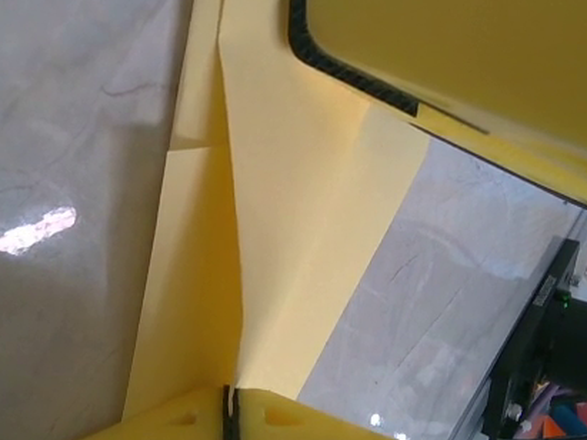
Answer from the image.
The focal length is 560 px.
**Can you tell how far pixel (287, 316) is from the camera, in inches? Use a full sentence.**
From the lens, pixel (287, 316) is about 4.4 in away.

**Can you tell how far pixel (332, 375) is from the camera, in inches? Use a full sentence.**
From the lens, pixel (332, 375) is about 5.5 in away.

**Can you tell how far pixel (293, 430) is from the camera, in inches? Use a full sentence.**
From the lens, pixel (293, 430) is about 2.9 in away.

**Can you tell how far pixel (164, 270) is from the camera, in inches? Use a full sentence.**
From the lens, pixel (164, 270) is about 3.1 in away.

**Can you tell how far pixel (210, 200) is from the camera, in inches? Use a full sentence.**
From the lens, pixel (210, 200) is about 3.2 in away.

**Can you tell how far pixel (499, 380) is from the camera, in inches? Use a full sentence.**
From the lens, pixel (499, 380) is about 13.8 in away.

